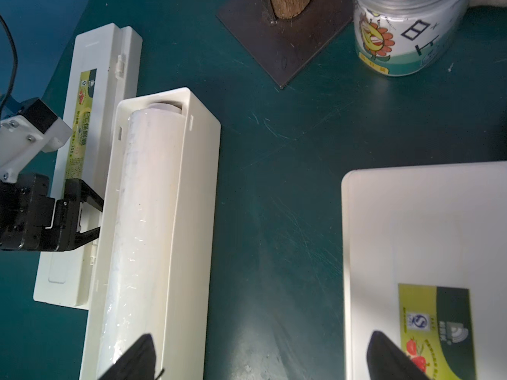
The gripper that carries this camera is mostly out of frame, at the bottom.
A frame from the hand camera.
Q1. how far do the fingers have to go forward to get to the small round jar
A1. Approx. 159 mm.

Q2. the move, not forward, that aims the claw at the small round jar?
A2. Go 107 mm right and 112 mm up.

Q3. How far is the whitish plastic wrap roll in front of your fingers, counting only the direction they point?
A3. Approximately 125 mm.

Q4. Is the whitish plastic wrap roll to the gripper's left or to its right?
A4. Pretty sure it's left.

